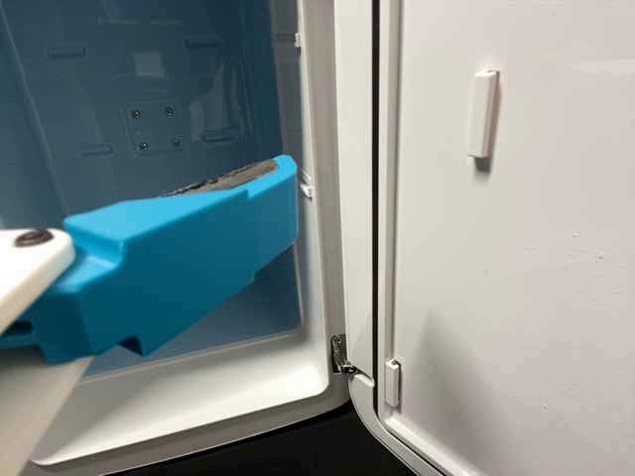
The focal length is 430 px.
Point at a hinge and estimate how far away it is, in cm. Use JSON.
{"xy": [342, 366], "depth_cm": 31.3}
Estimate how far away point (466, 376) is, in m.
0.23
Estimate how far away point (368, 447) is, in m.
0.33
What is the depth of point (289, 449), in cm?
33.2
